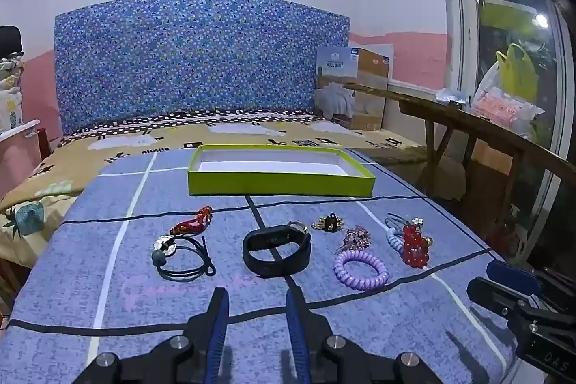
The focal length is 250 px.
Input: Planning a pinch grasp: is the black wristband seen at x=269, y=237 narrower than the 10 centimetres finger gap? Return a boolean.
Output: true
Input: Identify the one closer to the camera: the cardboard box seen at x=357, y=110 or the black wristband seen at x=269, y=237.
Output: black wristband
